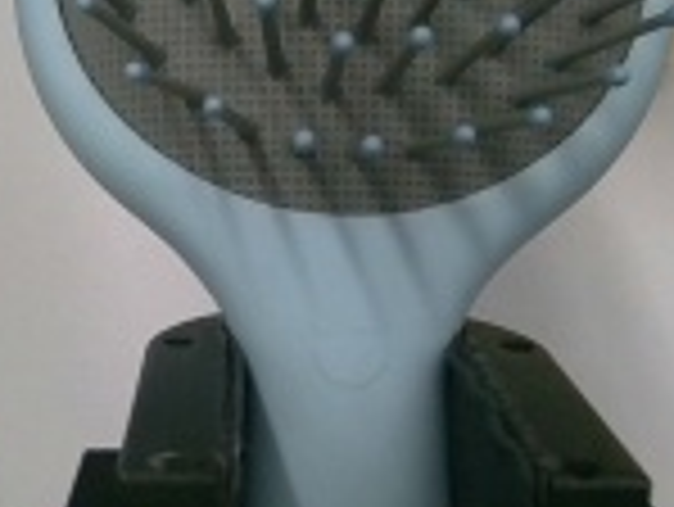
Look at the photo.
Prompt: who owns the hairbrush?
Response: can't tell from the photo

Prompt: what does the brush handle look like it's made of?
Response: plastic

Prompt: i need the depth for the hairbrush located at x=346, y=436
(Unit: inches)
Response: Estimated at 3.5 in.

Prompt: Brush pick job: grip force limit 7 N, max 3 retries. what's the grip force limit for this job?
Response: 7 N

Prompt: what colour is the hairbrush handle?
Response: light blue

